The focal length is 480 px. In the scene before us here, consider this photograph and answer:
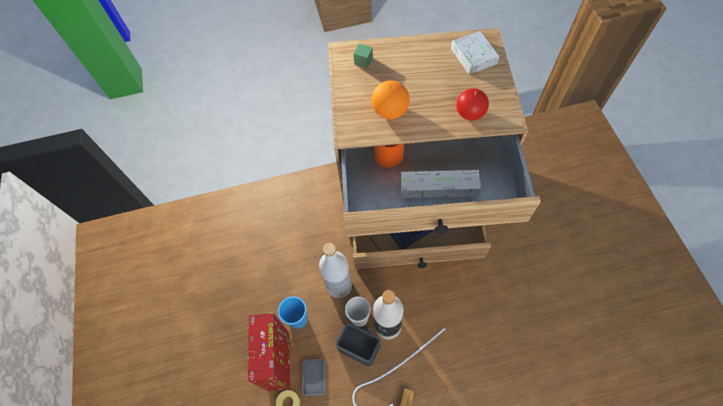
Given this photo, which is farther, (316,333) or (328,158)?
(328,158)

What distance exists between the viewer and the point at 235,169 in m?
2.53

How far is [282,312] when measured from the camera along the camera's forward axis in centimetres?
133.1

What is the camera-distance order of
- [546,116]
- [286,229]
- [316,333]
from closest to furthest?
[316,333]
[286,229]
[546,116]

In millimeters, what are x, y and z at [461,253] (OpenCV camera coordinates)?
(294, 147, 1398)

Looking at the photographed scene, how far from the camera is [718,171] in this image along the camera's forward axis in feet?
7.88

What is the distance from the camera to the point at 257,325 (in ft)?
3.84

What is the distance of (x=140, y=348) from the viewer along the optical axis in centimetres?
137.6

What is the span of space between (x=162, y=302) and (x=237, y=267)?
24.1cm

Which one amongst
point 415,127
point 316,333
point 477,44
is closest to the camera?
point 415,127

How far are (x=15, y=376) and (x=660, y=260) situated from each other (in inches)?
69.01

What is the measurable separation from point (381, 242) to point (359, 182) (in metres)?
0.43

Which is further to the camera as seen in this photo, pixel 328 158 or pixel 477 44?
pixel 328 158

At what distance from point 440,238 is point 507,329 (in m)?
0.33

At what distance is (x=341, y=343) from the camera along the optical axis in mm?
1355

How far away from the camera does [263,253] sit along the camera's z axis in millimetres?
1495

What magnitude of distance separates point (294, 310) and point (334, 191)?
41.5 centimetres

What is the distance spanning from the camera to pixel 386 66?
44.13 inches

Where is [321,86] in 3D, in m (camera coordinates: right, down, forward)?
(-0.231, -0.673, 2.761)

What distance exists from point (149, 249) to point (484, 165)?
1.07 metres

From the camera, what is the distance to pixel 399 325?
1.25m

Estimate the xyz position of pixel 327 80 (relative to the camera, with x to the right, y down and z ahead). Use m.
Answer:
(-0.199, -0.716, 2.782)
